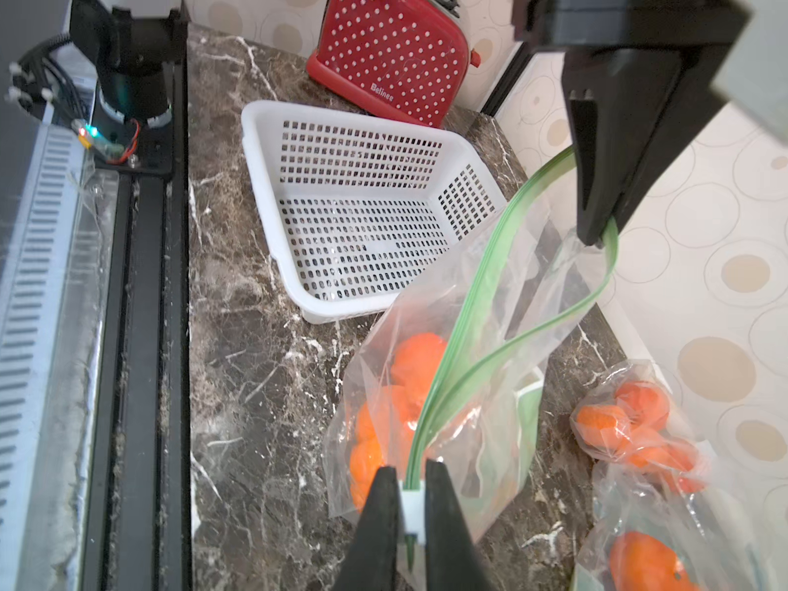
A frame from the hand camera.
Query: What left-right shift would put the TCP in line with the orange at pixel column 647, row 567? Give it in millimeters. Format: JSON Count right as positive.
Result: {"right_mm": 259}
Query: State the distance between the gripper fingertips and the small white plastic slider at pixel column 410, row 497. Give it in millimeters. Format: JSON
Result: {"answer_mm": 12}
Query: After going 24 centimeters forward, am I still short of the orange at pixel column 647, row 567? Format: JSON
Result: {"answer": false}
